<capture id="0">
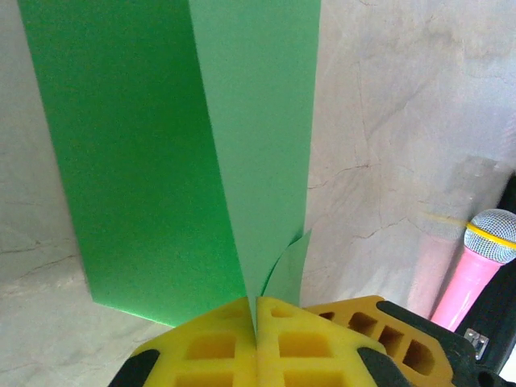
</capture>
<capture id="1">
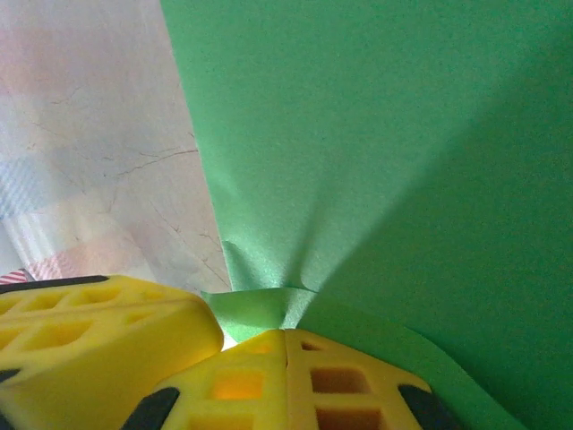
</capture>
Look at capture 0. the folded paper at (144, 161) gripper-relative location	left 1.1 in, up 1.7 in, forward 0.4 in
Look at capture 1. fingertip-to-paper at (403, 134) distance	2.5 in
